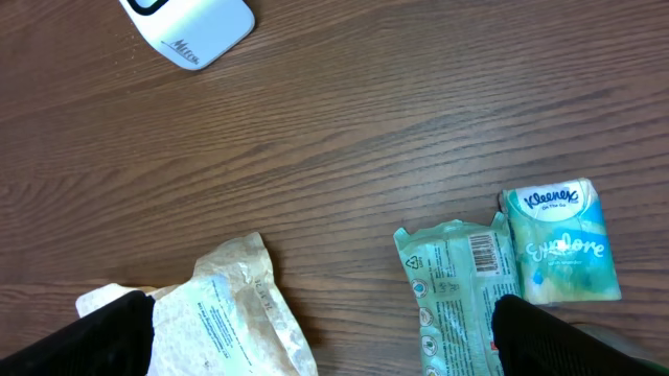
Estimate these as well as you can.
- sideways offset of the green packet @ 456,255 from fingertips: Right 0.085 m
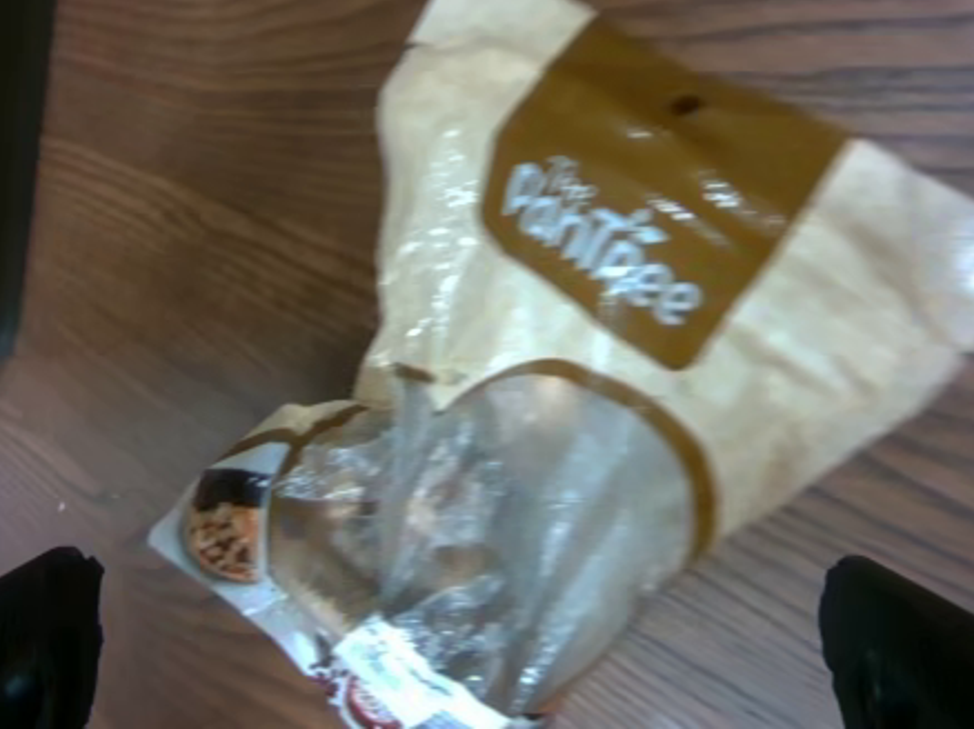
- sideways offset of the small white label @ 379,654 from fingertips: Left 0.028 m
